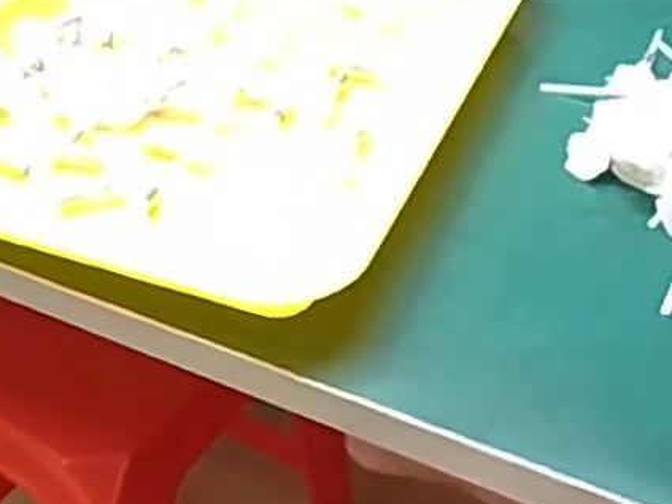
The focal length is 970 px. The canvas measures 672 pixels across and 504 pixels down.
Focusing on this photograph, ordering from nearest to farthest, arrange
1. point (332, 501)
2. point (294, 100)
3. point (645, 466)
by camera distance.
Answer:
point (645, 466), point (294, 100), point (332, 501)

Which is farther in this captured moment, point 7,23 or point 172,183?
point 7,23

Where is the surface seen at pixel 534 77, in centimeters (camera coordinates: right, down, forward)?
(9.7, -8.6, 49.6)

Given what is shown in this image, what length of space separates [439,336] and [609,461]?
0.237ft

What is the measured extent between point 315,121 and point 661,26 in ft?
0.66

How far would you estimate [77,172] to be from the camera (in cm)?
42.7

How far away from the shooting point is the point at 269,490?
2.935 feet

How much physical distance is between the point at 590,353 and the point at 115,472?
1.301ft

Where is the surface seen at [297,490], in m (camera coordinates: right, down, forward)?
(-0.036, 0.227, 0.910)

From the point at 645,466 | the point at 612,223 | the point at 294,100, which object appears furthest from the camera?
the point at 294,100

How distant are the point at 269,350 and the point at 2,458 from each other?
429mm

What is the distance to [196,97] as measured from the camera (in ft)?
1.51

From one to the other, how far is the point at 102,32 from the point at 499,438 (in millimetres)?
313

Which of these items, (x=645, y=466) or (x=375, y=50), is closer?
(x=645, y=466)

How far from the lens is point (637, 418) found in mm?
331

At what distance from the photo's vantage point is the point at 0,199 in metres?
0.41

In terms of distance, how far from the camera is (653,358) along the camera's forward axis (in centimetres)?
35.1

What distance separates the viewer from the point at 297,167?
432 mm

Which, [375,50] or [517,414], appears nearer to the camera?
[517,414]

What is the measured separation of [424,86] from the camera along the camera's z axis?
47.5cm

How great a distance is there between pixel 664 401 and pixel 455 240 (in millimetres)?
100

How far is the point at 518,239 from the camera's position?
0.40 meters

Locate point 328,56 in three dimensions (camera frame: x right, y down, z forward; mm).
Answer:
(-5, -99, 498)
